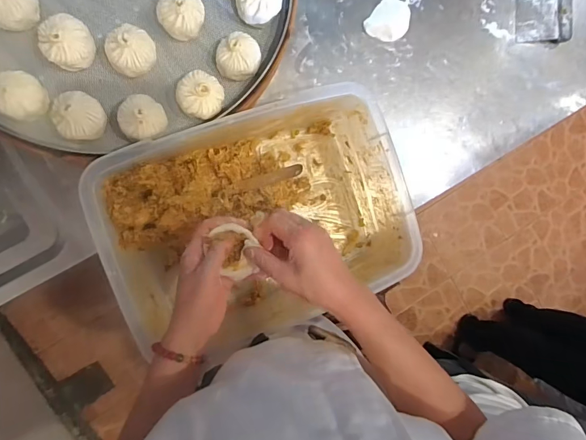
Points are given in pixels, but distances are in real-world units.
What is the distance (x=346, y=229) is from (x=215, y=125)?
289 millimetres

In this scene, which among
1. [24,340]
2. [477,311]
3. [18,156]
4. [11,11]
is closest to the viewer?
[11,11]

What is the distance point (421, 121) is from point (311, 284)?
16.73 inches

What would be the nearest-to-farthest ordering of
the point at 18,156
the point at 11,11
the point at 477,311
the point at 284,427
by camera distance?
1. the point at 284,427
2. the point at 11,11
3. the point at 18,156
4. the point at 477,311

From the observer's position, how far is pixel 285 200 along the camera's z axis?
608 millimetres

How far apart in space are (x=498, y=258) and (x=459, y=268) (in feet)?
0.617

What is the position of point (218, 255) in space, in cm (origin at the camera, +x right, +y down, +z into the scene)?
(-8.3, 4.0, 42.9)

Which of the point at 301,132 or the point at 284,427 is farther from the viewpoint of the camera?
the point at 301,132

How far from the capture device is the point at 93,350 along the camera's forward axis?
1.329m

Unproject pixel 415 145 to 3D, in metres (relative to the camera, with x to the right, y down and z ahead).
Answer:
(0.219, -0.133, 0.701)

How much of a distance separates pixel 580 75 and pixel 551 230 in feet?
3.766

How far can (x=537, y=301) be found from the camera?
1646 millimetres

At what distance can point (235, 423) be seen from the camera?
295mm

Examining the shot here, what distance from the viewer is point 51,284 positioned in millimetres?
1302

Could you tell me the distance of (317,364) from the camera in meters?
0.370

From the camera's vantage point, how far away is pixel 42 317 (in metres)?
1.302

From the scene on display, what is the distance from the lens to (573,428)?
0.354m

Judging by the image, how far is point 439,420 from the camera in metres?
0.401

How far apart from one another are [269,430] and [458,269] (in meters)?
1.481

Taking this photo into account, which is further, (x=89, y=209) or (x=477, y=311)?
(x=477, y=311)

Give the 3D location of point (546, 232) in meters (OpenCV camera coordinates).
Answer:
(1.095, 0.054, 1.696)

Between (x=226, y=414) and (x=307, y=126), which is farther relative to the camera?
(x=307, y=126)
